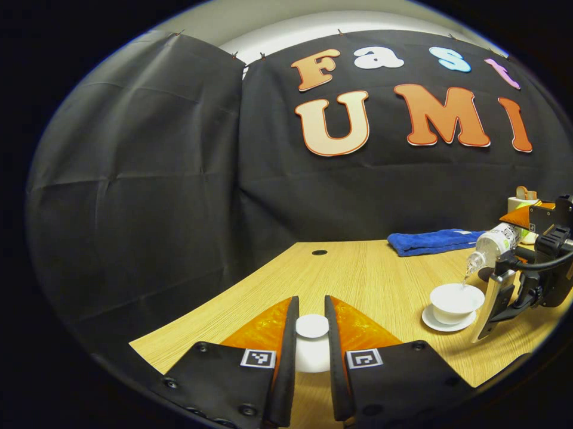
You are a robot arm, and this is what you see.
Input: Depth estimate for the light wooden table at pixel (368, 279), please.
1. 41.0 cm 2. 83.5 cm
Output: 1.
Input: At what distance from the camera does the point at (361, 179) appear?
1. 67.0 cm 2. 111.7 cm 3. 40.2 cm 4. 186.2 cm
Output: 1.
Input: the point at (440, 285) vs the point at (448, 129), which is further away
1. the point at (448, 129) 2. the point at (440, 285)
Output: 1.
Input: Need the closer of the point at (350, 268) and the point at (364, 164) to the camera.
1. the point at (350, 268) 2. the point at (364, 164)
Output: 1.
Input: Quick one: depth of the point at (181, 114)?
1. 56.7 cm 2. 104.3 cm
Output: 1.
